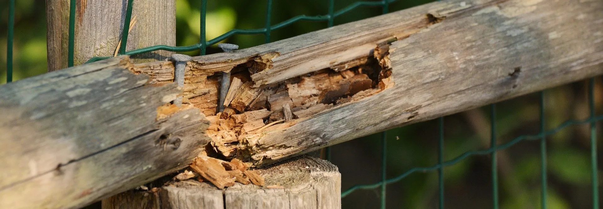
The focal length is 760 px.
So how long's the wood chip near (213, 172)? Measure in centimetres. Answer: approximately 3.4 cm
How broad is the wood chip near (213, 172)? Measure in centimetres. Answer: approximately 1.6 cm
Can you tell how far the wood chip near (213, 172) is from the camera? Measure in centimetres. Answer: approximately 54.9 cm
